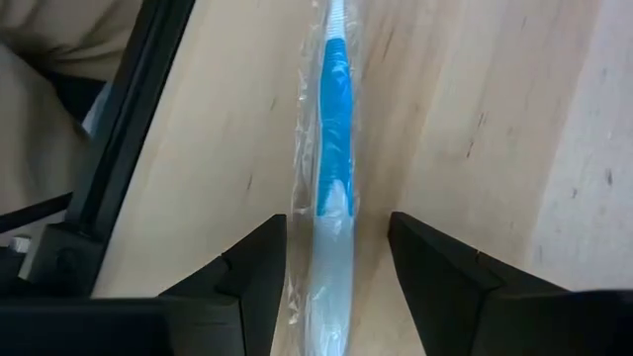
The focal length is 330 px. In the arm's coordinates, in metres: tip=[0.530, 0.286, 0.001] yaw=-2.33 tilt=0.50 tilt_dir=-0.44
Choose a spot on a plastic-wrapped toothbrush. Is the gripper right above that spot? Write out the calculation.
Plastic-wrapped toothbrush: pixel (332, 247)
Going straight down, the gripper lands at: (346, 230)
Gap right in the image ≈ -0.004 m
Gap up in the image ≈ -0.005 m
Image right, in the arm's axes = (cos(yaw), sin(yaw)) = (cos(-2.33), sin(-2.33)) = (-0.688, -0.725)
Image up, in the arm's axes = (-sin(yaw), cos(yaw)) = (0.725, -0.688)
Move = gap right × image right + gap up × image up = -0.004 × (-0.688, -0.725) + (-0.005) × (0.725, -0.688) = (-0.001, 0.006) m
Goal = tip + move = (0.530, 0.286) + (-0.001, 0.006) = (0.529, 0.292) m
Distance to move = √((-0.001)² + 0.006²) = 0.006 m
Lined up (within 0.02 m)? 0.006 < 0.02, so yes
